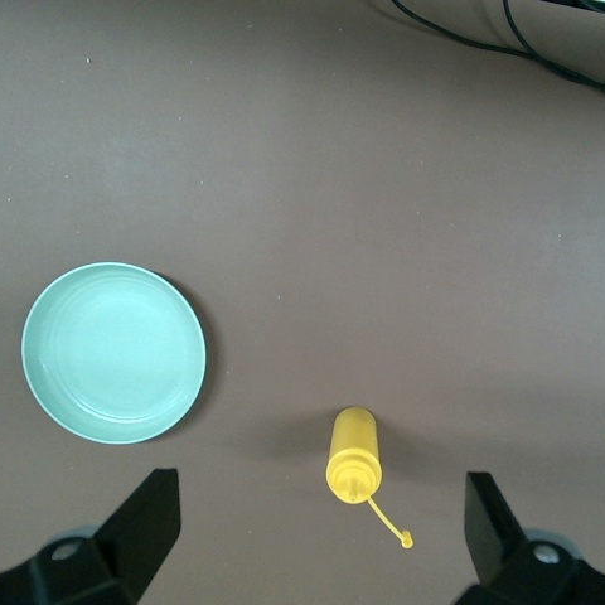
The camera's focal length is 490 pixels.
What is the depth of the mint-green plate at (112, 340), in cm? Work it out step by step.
Real span ≈ 19.7 cm
Edge pixels: (22, 352), (204, 352)
Span in pixels = 204 - 22 = 182 px
Depth = focal length · real span / span in pixels = 490 · 19.7 / 182 = 53.0 cm
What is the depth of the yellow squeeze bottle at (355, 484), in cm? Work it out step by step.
Real span ≈ 4.3 cm
Edge pixels: (333, 492), (381, 477)
Span in pixels = √((381 - 333)² + (492 - 477)²) = 50 px
Depth = focal length · real span / span in pixels = 490 · 4.3 / 50 = 42.1 cm
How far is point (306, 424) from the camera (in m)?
0.554
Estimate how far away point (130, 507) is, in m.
0.125
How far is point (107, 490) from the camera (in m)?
0.561
